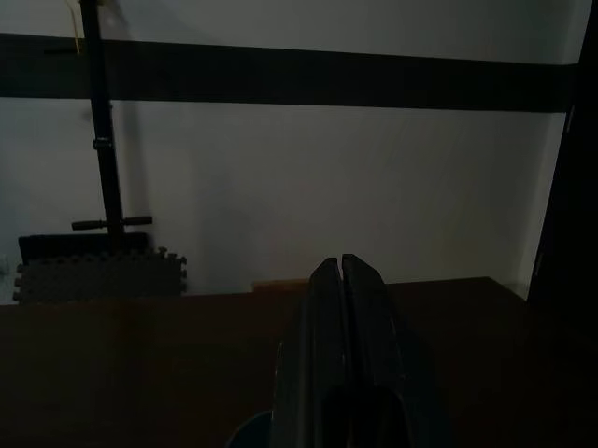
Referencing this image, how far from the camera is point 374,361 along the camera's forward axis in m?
0.068

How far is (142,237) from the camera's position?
1529mm

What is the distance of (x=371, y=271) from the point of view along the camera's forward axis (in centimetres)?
10.3

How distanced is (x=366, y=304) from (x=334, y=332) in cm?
1.0

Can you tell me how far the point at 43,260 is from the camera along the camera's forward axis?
1298mm

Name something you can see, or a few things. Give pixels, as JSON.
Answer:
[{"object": "dark cup", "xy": [249, 430]}]

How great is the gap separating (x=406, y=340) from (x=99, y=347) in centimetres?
50.8

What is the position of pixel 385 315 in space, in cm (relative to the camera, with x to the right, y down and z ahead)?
(1.8, 1.9, 8.0)

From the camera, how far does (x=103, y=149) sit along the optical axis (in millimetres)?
1230

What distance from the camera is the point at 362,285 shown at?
0.092m

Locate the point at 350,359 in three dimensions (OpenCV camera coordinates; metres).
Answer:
(0.010, 0.025, 0.071)

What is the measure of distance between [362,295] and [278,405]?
0.029 meters

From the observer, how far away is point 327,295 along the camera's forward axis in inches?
3.49

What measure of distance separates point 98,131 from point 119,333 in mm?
925

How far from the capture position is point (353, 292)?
8.9 centimetres
